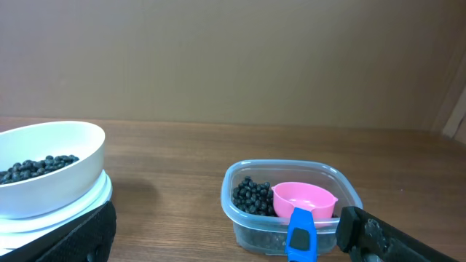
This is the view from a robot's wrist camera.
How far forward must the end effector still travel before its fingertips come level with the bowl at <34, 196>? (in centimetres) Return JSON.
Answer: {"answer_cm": 12.8}
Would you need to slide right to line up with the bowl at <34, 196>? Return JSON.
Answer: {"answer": false}
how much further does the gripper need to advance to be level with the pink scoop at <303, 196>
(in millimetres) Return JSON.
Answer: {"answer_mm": 183}
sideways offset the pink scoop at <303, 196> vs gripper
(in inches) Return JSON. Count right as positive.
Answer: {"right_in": 3.8}
